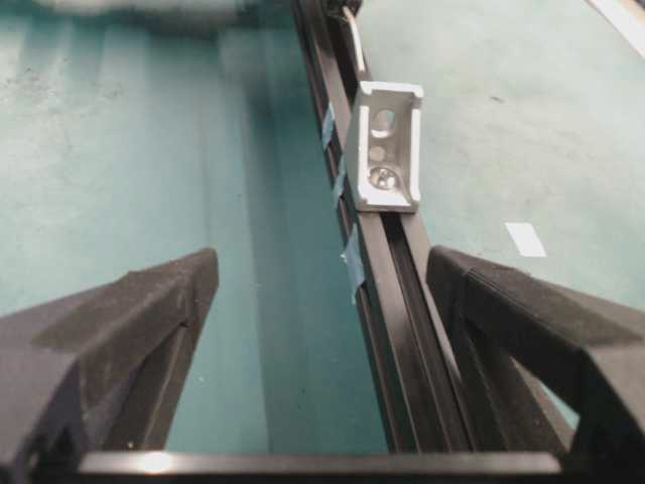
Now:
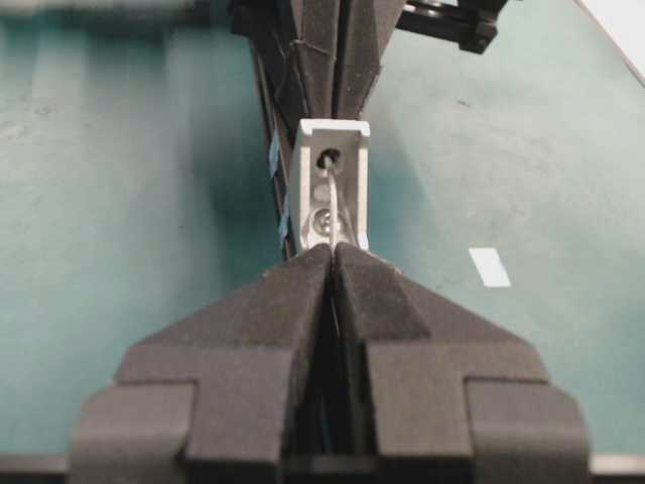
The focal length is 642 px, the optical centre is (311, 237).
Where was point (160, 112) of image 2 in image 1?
[217, 99]
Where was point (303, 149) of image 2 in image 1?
[362, 108]
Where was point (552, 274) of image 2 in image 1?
[586, 248]
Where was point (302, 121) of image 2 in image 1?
[362, 82]
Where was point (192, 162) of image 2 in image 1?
[248, 142]
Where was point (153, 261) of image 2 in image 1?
[216, 223]
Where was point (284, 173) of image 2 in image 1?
[340, 139]
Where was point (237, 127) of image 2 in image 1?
[287, 113]
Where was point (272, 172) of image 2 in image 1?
[325, 143]
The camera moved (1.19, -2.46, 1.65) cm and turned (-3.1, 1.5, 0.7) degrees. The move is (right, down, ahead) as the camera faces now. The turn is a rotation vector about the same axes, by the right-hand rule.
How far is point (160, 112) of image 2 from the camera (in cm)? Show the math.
Same point in image 1: (217, 99)
Lens distortion: small
With the camera's turn undone = (217, 99) rotated by (3.1, -1.5, -0.7) degrees = (196, 63)
Parallax in y = 63 - 112 = -49 px
Pixels from centre = 63 - 237 = -174 px
Depth = (focal length * move down - pixels from centre * move ahead) / parallax = (642 * (-2.46) - (-174) * 1.65) / (-49) = (-1579.32 - (-287.1)) / (-49) = -1292.22 / (-49) = 26.4 cm
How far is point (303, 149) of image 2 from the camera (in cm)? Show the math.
Same point in image 1: (362, 108)
Lens distortion: small
With the camera's turn undone = (362, 108) rotated by (3.1, -1.5, -0.7) degrees = (344, 71)
Parallax in y = 71 - 149 = -78 px
Pixels from centre = 71 - 237 = -166 px
Depth = (focal length * move down - pixels from centre * move ahead) / parallax = (642 * (-2.46) - (-166) * 1.65) / (-78) = (-1579.32 - (-273.9)) / (-78) = -1305.42 / (-78) = 16.7 cm
